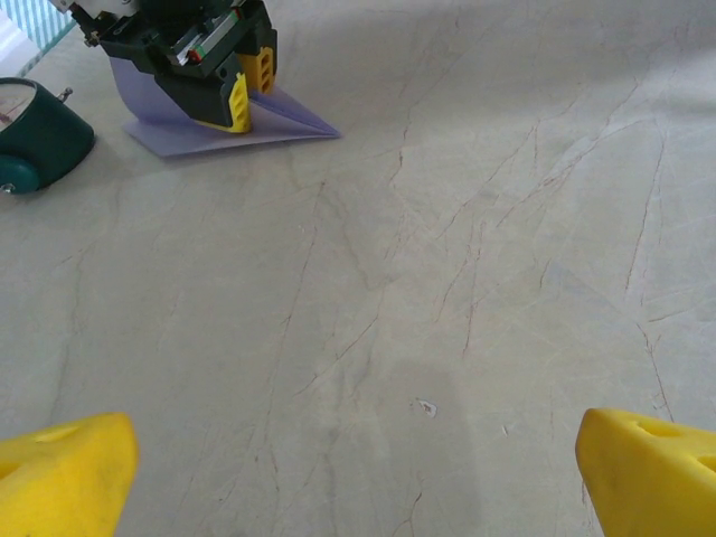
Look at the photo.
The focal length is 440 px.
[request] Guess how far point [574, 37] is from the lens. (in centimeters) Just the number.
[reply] 30.3
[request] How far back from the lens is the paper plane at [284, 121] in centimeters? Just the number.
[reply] 32.1
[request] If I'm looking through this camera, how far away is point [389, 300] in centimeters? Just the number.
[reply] 24.2
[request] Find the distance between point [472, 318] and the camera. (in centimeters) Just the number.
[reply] 22.5
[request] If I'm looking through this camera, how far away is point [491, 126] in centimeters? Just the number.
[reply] 28.3
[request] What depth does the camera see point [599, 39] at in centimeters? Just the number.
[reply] 29.7
